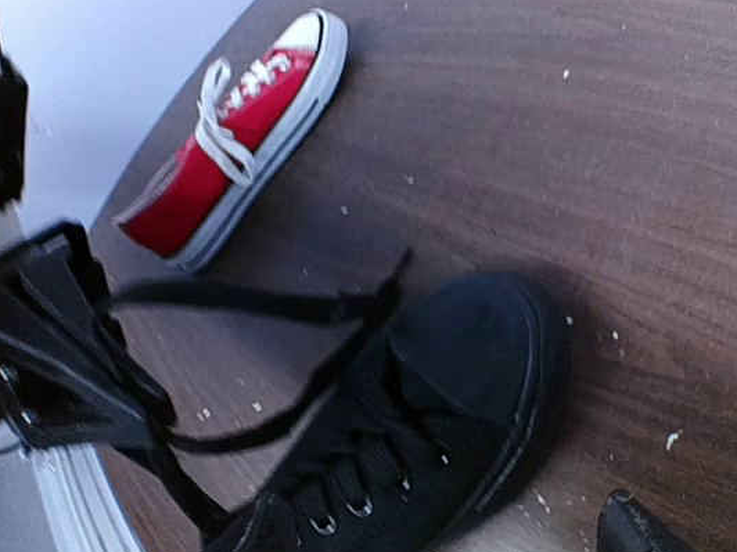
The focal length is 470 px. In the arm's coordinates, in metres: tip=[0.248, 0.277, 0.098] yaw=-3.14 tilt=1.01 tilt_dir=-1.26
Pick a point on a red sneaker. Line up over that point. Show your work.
Red sneaker: at (194, 204)
Going straight down, the gripper lands at: (548, 514)
Error right in the picture ≈ -0.221 m
Error up in the picture ≈ 0.200 m
Picture right, in the arm's axes = (cos(yaw), sin(yaw)) = (cos(-3.14), sin(-3.14)) = (-1.000, -0.002)
Picture up, in the arm's axes = (-sin(yaw), cos(yaw)) = (0.002, -1.000)
Move = error right × picture right + error up × picture up = -0.221 × (-1.000, -0.002) + 0.200 × (0.002, -1.000) = (0.221, -0.200) m
Target = tip + move = (0.248, 0.277) + (0.221, -0.200) = (0.469, 0.077) m
Distance to move = √(0.221² + (-0.200)²) = 0.298 m
Lined up before moving (within 0.02 m)? 0.298 ≥ 0.02, so no
